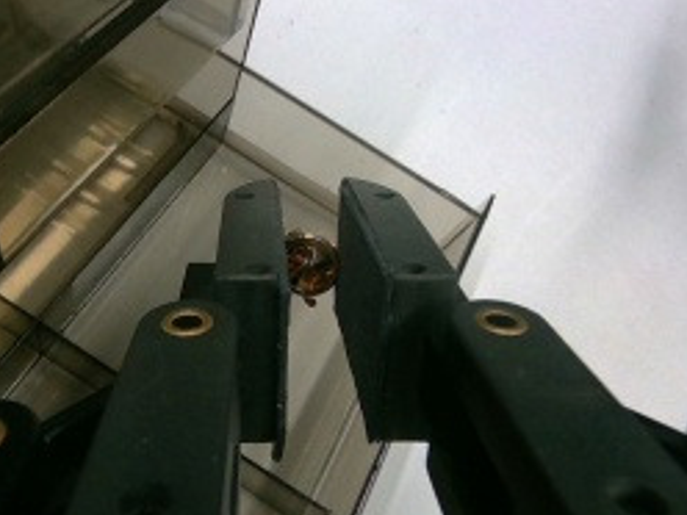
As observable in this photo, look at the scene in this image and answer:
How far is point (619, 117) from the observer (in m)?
0.231

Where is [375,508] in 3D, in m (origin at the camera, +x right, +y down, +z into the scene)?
(0.007, 0.055, 0.132)

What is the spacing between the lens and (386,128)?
19.1 centimetres

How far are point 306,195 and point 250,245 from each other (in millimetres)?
75

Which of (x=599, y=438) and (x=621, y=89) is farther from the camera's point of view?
(x=621, y=89)

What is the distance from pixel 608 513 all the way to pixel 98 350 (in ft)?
0.339

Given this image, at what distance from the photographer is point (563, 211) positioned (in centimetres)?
19.8

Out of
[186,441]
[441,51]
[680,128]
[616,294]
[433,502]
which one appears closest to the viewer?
[186,441]

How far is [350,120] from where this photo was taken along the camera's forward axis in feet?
0.614

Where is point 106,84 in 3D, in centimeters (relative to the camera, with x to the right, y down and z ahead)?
(-3.7, -2.7, 9.0)

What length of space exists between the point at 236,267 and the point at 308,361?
6.6 centimetres

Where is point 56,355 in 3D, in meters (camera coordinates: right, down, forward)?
(-0.060, 0.021, 0.119)

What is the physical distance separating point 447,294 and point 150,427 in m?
0.043

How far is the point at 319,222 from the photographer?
16.1 centimetres

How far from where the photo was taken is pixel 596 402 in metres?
0.065

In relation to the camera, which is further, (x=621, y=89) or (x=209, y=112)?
(x=621, y=89)

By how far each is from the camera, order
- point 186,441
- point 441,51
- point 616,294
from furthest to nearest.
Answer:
point 441,51
point 616,294
point 186,441

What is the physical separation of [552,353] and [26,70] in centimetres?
7.1

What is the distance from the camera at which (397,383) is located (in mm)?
85

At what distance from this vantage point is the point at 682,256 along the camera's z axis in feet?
0.673

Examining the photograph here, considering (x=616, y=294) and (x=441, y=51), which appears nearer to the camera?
(x=616, y=294)

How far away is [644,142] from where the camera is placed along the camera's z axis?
0.749 feet

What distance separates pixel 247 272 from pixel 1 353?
0.063 metres
